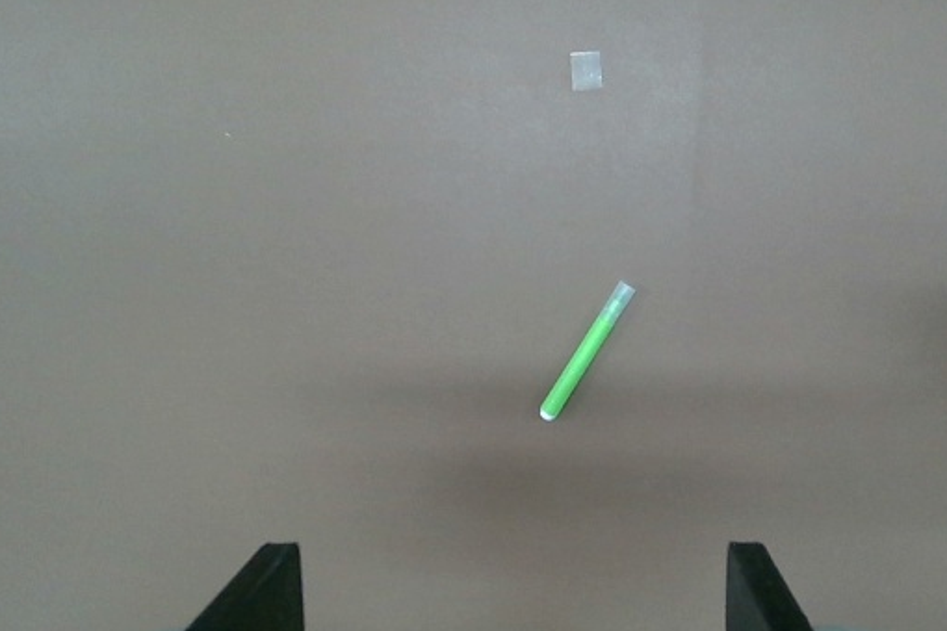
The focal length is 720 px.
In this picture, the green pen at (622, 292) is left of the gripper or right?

right

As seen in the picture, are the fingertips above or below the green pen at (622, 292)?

below

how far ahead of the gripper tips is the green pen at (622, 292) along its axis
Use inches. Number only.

17.0

